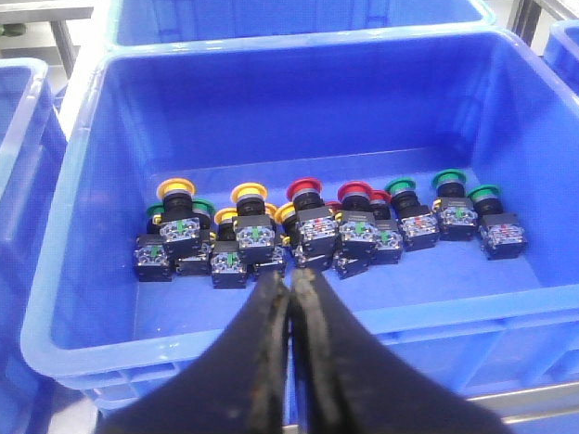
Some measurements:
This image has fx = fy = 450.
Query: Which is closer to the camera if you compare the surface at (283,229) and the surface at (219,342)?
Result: the surface at (219,342)
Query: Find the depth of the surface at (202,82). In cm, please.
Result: 46.8 cm
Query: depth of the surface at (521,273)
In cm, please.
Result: 46.3 cm
